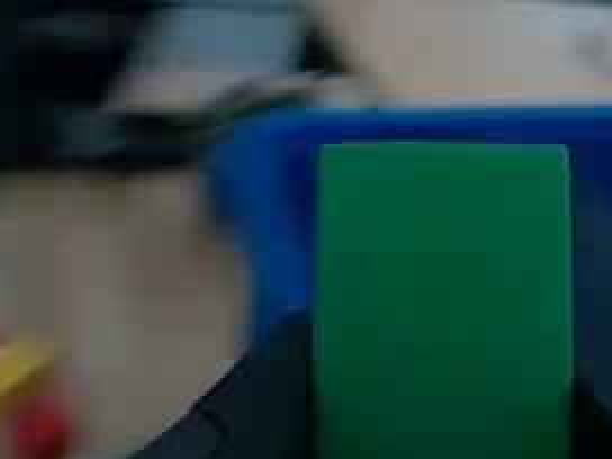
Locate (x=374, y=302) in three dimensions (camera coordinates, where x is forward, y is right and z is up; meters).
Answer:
(0.089, 0.009, -0.009)

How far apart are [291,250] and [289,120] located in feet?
0.33

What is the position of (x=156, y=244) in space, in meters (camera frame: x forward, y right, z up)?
(0.610, -0.122, -0.012)

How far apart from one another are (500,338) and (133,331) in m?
0.47

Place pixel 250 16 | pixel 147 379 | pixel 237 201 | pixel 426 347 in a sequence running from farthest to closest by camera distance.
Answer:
pixel 250 16
pixel 147 379
pixel 237 201
pixel 426 347

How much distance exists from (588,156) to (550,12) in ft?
3.25

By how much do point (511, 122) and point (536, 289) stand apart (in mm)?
381

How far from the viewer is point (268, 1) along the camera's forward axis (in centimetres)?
294.9

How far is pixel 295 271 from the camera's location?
31.1 cm

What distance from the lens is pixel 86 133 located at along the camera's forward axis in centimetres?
65.6

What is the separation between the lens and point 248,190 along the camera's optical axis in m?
0.34

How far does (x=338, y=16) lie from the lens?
3.598ft

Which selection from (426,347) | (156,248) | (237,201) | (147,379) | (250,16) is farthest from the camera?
(250,16)

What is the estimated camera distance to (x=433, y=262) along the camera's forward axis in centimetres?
9.0

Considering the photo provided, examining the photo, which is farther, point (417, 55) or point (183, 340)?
point (417, 55)

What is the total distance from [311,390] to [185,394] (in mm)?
432

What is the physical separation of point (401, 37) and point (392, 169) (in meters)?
1.05

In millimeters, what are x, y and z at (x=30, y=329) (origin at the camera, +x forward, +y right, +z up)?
(514, -190, -69)

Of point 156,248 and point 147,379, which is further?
point 156,248

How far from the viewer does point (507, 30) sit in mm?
1224

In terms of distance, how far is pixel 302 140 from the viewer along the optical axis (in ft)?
1.30

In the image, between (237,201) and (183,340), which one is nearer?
(237,201)

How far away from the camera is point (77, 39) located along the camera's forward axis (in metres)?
0.25
